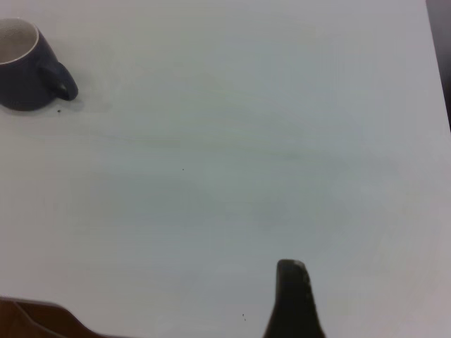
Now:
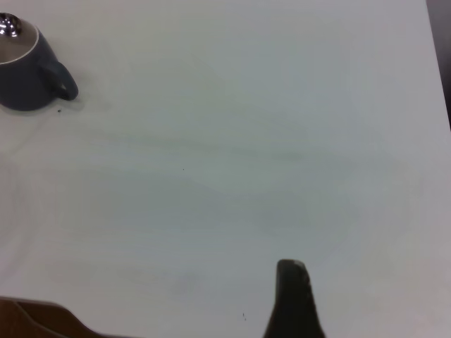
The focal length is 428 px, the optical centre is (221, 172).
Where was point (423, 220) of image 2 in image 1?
[422, 221]
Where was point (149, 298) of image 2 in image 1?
[148, 298]
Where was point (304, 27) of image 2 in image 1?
[303, 28]
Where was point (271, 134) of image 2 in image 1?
[271, 134]
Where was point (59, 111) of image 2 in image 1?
[59, 111]
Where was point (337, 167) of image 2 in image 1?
[337, 168]
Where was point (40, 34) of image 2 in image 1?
[40, 35]
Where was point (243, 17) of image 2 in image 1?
[243, 18]
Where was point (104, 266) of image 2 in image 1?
[103, 266]
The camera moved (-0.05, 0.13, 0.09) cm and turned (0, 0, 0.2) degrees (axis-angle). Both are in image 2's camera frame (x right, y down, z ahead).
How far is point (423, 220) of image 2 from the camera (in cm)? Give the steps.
Same point in image 1: (422, 221)
Lens distortion: small
Corrected for the turn = (422, 221) rotated by (0, 0, -0.2) degrees = (422, 220)
Disparity in x = 422 - 423 = -1 px, too small to triangulate
Depth by eye ≈ 49.8 cm
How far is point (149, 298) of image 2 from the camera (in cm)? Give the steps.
Same point in image 1: (148, 298)
Lens distortion: small
Corrected for the turn = (148, 298) rotated by (0, 0, -0.2) degrees = (148, 298)
Disparity in x = 148 - 149 = -1 px, too small to triangulate
Depth by eye ≈ 45.5 cm
